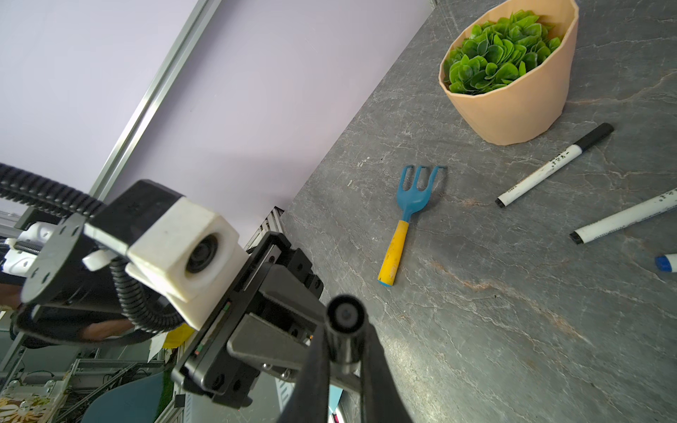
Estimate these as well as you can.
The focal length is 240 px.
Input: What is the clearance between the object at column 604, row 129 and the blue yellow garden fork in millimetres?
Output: 91 mm
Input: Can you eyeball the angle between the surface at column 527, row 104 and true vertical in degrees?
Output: 8 degrees
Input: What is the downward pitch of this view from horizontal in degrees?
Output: 39 degrees
